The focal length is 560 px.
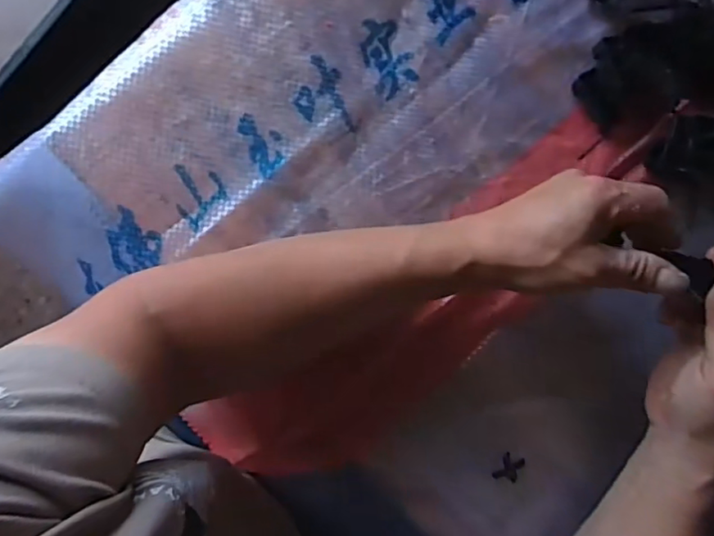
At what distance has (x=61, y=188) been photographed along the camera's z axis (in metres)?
0.373

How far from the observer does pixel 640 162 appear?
421 millimetres

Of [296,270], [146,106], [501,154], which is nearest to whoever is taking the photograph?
[296,270]

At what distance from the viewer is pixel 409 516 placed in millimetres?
415

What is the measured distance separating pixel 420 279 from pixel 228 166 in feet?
0.514

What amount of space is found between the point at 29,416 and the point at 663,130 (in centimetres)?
43.5

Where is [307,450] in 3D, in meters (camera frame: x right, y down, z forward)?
(-0.037, 0.134, 0.408)

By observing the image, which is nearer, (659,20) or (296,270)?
(296,270)

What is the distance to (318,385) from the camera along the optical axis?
0.384 meters

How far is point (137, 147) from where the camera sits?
0.372 m

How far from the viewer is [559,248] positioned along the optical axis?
31.0 centimetres

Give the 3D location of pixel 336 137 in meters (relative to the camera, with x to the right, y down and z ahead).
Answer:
(-0.015, -0.092, 0.390)

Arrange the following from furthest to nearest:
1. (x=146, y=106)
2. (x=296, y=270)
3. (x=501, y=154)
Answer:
(x=501, y=154) > (x=146, y=106) > (x=296, y=270)

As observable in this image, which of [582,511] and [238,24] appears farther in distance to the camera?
[582,511]

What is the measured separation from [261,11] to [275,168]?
0.351 feet

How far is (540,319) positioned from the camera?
427 mm

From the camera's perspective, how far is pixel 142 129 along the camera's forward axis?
0.372m

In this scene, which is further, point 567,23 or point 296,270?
point 567,23

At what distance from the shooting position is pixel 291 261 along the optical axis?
323 mm

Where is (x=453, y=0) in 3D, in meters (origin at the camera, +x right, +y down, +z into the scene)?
(0.070, -0.194, 0.404)

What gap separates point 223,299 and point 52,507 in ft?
0.449

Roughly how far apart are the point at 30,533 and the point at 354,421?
248 mm

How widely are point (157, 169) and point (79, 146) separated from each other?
0.051 metres
